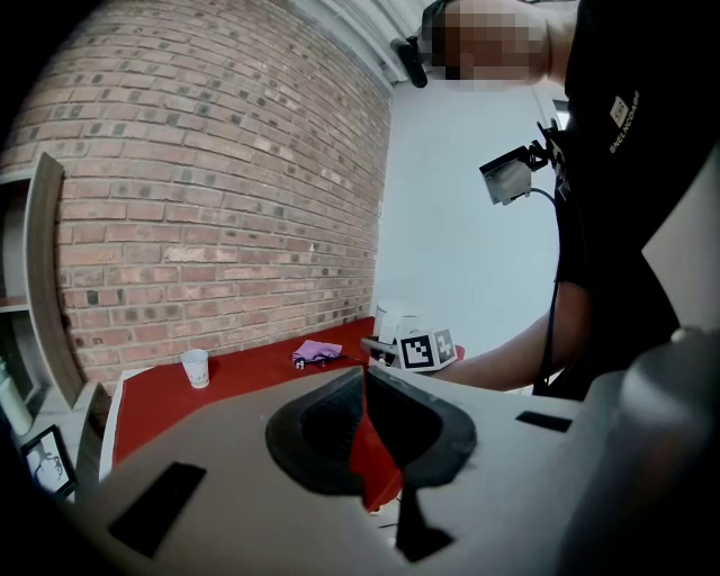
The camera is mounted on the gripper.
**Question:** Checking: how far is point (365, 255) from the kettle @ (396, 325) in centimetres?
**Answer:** 73.2 centimeters

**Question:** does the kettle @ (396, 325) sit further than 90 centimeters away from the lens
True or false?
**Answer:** false

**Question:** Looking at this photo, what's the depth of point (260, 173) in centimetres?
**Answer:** 48.4 centimeters

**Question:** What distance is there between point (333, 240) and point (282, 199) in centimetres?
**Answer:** 31.3 centimeters

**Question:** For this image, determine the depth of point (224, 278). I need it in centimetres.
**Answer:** 47.2 centimeters

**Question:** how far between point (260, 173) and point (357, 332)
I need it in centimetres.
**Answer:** 82.7 centimeters

